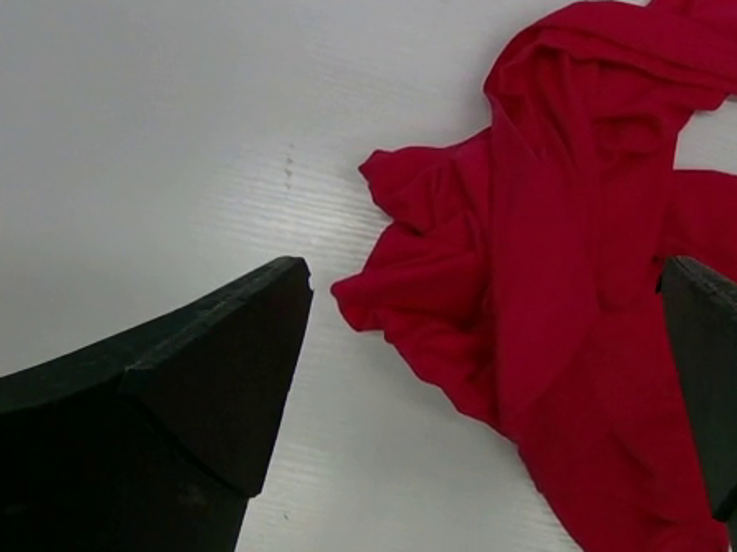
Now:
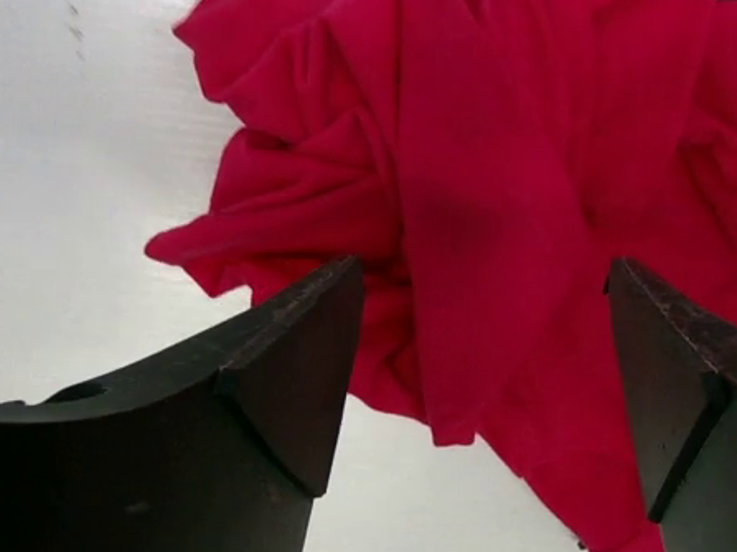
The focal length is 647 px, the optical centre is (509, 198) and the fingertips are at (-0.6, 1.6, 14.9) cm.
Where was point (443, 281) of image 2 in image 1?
[514, 312]
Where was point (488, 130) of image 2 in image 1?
[544, 223]
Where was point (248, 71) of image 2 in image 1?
[404, 188]
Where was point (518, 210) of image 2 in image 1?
[559, 274]
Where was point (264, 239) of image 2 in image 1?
[400, 290]
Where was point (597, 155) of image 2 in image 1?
[604, 256]
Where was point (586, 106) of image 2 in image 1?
[597, 225]
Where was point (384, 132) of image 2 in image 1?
[483, 224]
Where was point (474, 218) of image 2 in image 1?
[534, 275]
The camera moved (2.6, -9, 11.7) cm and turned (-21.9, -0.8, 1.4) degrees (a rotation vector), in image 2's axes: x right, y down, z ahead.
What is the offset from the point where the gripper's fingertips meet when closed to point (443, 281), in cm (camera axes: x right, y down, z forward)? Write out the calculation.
Match in image 1: (514, 312)
Lens distortion: small
Corrected for the turn = (514, 312) rotated by (21.9, 0.8, -1.4) degrees = (523, 61)
Shift in y = 61 − 281 = -220 px
Pixels from centre = 61 − 198 = -137 px
Depth = (focal length × move down − pixels from centre × move ahead) / shift = (647 × (-9) − (-137) × 11.7) / (-220) = (-5823 − (-1602.9)) / (-220) = -4220.1 / (-220) = 19.2 cm
Right of the camera = (x − centre x) × depth / focal length = (443 − 509) × 19.2 / 647 = -2.0 cm
Down from the camera = (y − centre y) × depth / focal length = (281 − 198) × 19.2 / 647 = 2.5 cm
Offset = (right, down, depth) − fingertips = (-2.0, 2.5, 19.2) − (-0.6, 1.6, 14.9) = (-1.4, 0.9, 4.3) cm
Between the fingers? no
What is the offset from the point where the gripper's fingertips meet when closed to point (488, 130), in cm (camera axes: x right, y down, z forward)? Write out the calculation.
Match in image 1: (544, 223)
Lens distortion: small
Corrected for the turn = (544, 223) rotated by (21.9, 0.8, -1.4) degrees = (553, -35)
Shift in y = -35 − 130 = -165 px
Pixels from centre = -35 − 198 = -233 px
Depth = (focal length × move down − pixels from centre × move ahead) / shift = (647 × (-9) − (-233) × 11.7) / (-165) = (-5823 − (-2726.1)) / (-165) = -3096.9 / (-165) = 18.8 cm
Right of the camera = (x − centre x) × depth / focal length = (488 − 509) × 18.8 / 647 = -0.6 cm
Down from the camera = (y − centre y) × depth / focal length = (130 − 198) × 18.8 / 647 = -2.0 cm
Offset = (right, down, depth) − fingertips = (-0.6, -2.0, 18.8) − (-0.6, 1.6, 14.9) = (0.0, -3.6, 3.9) cm
Between the fingers? no
